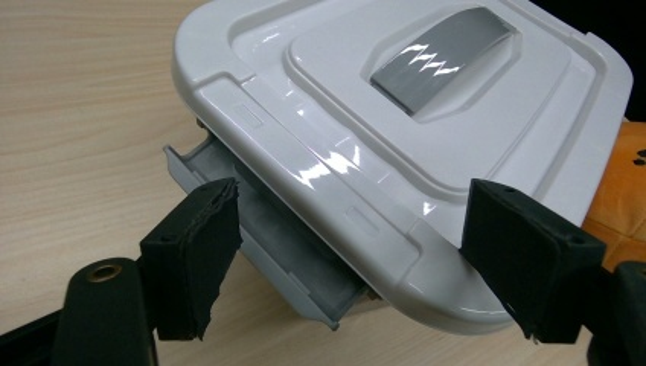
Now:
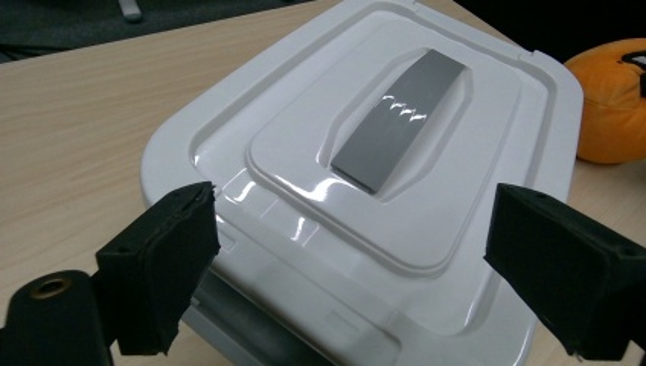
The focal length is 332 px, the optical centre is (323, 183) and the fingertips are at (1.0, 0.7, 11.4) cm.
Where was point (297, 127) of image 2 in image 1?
[342, 41]
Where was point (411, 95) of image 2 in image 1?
[455, 41]
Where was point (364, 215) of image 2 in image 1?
[400, 131]
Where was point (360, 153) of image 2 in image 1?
[400, 77]
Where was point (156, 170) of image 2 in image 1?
[192, 42]
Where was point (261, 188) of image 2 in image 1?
[296, 85]
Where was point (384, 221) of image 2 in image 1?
[419, 141]
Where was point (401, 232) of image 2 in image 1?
[435, 155]
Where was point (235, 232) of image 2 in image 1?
[266, 116]
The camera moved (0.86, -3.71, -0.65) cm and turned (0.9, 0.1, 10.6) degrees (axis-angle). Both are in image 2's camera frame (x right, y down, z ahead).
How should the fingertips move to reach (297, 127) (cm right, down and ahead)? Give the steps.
In image 1: (342, 41)
Lens distortion: small
Without the rotation = (342, 41) rotated by (-0.9, -0.1, -10.6) degrees = (316, 46)
Disparity in y = 46 − 127 = -81 px
Pixels from centre = 46 − 183 = -137 px
Depth = (focal length × move down − pixels from centre × move ahead) / disparity = (332 × (-3.71) − (-137) × (-0.65)) / (-81) = (-1231.72 − 89.05) / (-81) = -1320.77 / (-81) = 16.3 cm
Right of the camera = (x − centre x) × depth / focal length = (297 − 323) × 16.3 / 332 = -1.3 cm
Down from the camera = (y − centre y) × depth / focal length = (127 − 183) × 16.3 / 332 = -2.7 cm
From the fingertips = (right, down, depth) − fingertips = (-1.3, -2.7, 16.3) − (1.0, 0.7, 11.4) = (-2.3, -3.4, 4.9) cm
Would the fingertips close on that exact spot? no
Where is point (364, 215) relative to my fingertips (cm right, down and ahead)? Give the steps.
In image 1: (400, 131)
Lens distortion: small
Without the rotation = (400, 131) rotated by (-0.9, -0.1, -10.6) degrees = (389, 123)
Disparity in y = 123 − 215 = -92 px
Pixels from centre = 123 − 183 = -60 px
Depth = (focal length × move down − pixels from centre × move ahead) / disparity = (332 × (-3.71) − (-60) × (-0.65)) / (-92) = (-1231.72 − 39) / (-92) = -1270.72 / (-92) = 13.8 cm
Right of the camera = (x − centre x) × depth / focal length = (364 − 323) × 13.8 / 332 = 1.7 cm
Down from the camera = (y − centre y) × depth / focal length = (215 − 183) × 13.8 / 332 = 1.3 cm
From the fingertips = (right, down, depth) − fingertips = (1.7, 1.3, 13.8) − (1.0, 0.7, 11.4) = (0.7, 0.6, 2.4) cm
Would the fingertips close on that exact spot? no
